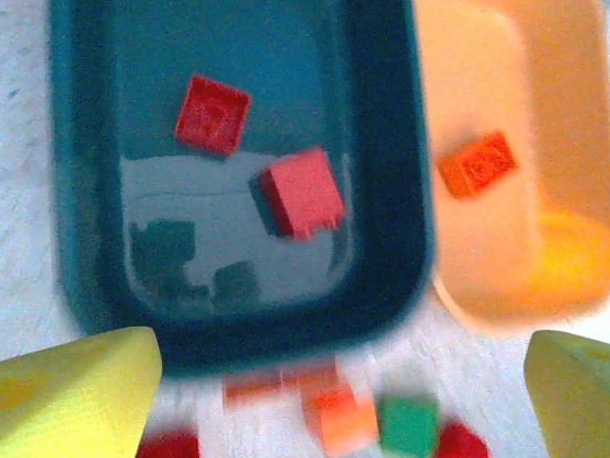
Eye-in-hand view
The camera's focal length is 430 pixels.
Getting the fingertips onto the red lego at [215, 107] requires moving seventy-four millimetres to the left, five millimetres up and one hundred seventy-three millimetres forward.
Getting the fingertips onto the dark teal tray at [297, 19] requires moving twenty-nine millimetres to the left, fifty millimetres up and two hundred eighteen millimetres forward.
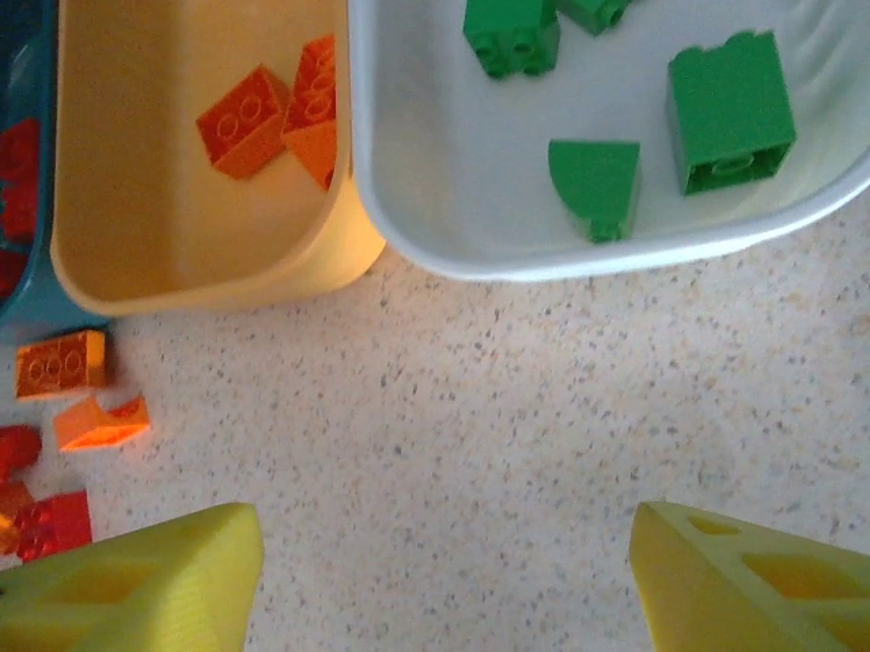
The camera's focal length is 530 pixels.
Getting the fingertips onto the hollow-bottomed green lego at [729, 109] requires moving ninety-two millimetres to the right, sixty-one millimetres up and one hundred seventeen millimetres forward.
Getting the fingertips onto the white tray at [451, 141] requires moving four millimetres to the right, forty-three millimetres up and one hundred eighty-two millimetres forward.
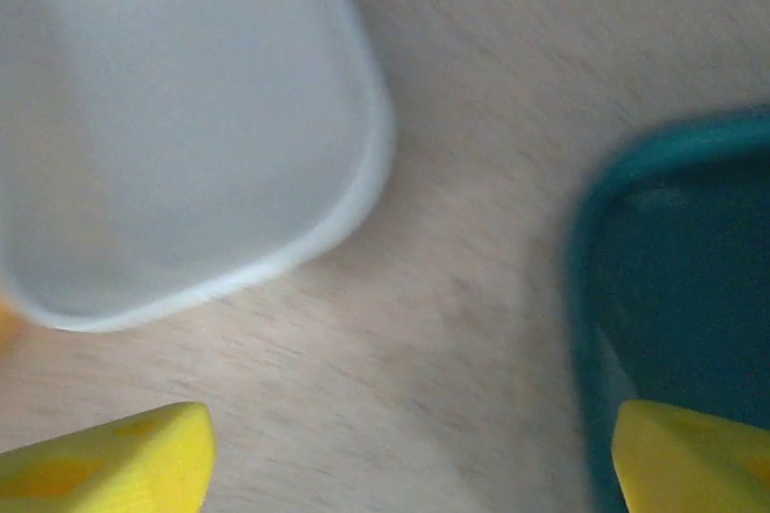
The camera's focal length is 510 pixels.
Getting the fingertips onto the white tray at [191, 133] requires moving one hundred nine millimetres to the left, eight millimetres up and one hundred eighty millimetres forward.
